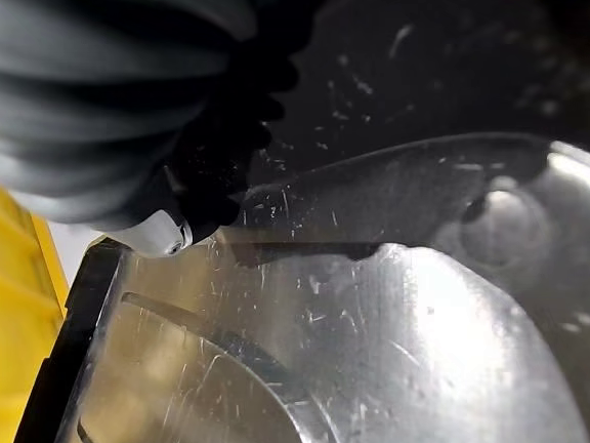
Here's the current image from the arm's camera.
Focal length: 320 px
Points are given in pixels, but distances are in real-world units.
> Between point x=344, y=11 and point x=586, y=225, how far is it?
Around 2 inches.
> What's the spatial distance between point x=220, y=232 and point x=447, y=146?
It comes to 3 inches.
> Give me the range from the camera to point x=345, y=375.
Somewhere near 3 inches.
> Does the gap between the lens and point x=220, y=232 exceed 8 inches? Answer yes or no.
no
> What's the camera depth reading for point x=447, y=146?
Approximately 3 inches.
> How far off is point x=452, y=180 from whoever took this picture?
Depth: 3 inches.
